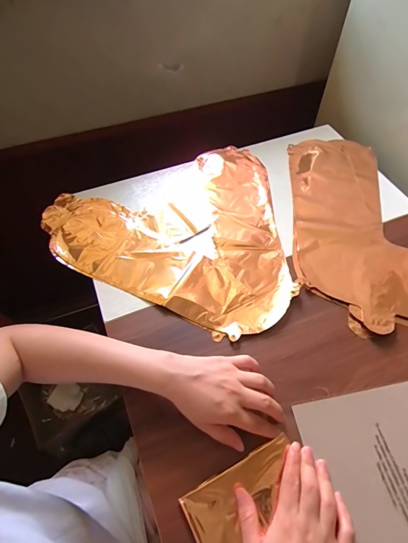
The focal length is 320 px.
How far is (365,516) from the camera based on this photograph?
0.329m

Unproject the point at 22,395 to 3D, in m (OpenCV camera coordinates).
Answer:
(-0.508, 0.346, 0.882)

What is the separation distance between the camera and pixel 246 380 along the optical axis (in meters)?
0.362

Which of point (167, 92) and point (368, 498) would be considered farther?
point (167, 92)

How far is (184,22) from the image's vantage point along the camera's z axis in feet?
2.319

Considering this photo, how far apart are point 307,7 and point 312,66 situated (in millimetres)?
154

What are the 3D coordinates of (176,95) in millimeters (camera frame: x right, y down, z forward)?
(-76, -490, 879)

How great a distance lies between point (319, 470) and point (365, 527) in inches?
2.55

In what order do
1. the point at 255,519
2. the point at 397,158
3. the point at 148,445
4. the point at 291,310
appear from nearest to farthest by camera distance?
the point at 255,519, the point at 148,445, the point at 291,310, the point at 397,158

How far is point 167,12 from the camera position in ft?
2.170

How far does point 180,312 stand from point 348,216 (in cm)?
34.9

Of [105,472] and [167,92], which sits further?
[167,92]

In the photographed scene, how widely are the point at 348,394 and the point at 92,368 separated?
1.027 ft

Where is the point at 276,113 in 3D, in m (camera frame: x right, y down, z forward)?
(0.209, -0.455, 0.910)

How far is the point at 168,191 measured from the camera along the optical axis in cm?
59.9

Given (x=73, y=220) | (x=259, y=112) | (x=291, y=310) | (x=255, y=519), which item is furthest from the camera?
(x=259, y=112)

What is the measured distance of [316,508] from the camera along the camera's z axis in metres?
0.311

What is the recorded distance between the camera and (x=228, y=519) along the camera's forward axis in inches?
12.83

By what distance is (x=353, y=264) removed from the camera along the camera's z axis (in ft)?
1.624

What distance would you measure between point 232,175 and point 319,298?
0.303m

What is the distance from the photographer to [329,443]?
0.365m

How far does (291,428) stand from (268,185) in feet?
1.397

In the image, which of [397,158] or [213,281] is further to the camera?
[397,158]
